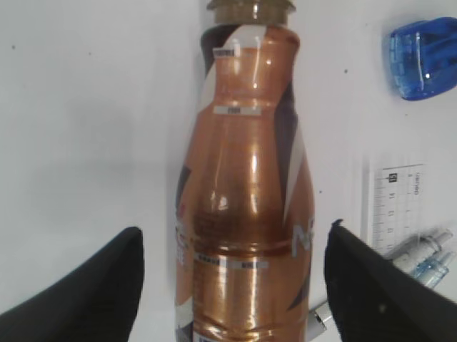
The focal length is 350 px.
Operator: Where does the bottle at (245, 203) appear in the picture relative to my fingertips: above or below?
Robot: Above.
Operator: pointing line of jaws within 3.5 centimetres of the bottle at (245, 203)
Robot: Yes.
